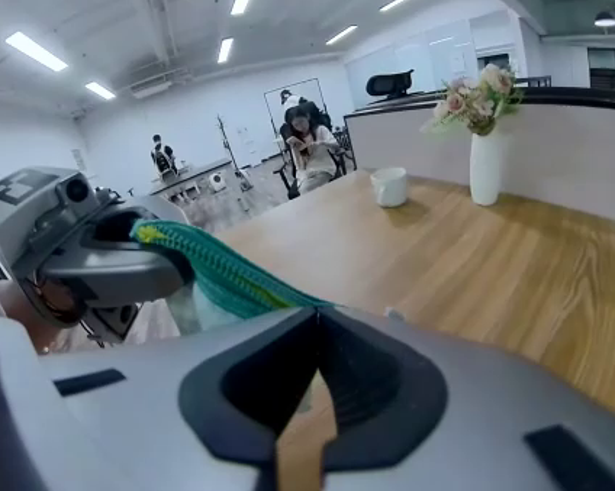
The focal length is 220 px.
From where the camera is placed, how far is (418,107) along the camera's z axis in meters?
0.53

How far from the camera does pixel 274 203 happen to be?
3.07 meters

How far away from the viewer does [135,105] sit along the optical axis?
12.868 feet

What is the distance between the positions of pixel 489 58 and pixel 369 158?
457.0 cm

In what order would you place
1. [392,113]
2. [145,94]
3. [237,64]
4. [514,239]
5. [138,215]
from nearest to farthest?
[138,215]
[514,239]
[392,113]
[145,94]
[237,64]

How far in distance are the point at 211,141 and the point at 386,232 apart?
5761 millimetres

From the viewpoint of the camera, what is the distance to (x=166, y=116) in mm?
4306

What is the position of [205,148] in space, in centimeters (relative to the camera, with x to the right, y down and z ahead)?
(-265.4, -237.9, 492.0)

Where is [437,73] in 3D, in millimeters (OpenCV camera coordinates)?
(2780, -3525, 3237)

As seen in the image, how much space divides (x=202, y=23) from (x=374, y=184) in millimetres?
4909

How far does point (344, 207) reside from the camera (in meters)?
0.66

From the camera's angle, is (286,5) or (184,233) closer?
(184,233)

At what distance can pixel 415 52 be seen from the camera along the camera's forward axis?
3300 mm

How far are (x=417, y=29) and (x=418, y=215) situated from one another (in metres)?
5.48

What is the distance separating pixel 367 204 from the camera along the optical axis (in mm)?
626

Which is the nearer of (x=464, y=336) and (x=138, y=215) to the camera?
(x=138, y=215)

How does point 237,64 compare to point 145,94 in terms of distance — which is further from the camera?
point 237,64

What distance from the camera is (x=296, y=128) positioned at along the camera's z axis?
1.68 m

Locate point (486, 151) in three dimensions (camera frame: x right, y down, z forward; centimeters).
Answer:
(40.5, -19.3, 37.1)

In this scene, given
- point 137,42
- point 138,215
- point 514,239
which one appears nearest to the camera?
point 138,215

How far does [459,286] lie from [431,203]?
11.38 inches

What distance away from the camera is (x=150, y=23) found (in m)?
1.90

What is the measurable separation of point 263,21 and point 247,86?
6.080ft
